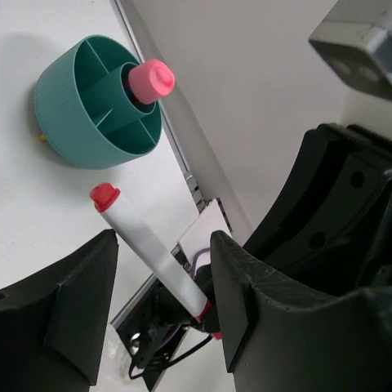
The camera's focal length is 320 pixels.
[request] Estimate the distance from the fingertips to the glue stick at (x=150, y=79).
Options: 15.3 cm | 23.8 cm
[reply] 23.8 cm
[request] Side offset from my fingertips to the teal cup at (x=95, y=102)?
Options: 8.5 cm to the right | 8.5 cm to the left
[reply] 8.5 cm to the left
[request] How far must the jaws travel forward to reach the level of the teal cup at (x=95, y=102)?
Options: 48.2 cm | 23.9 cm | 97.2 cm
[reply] 23.9 cm
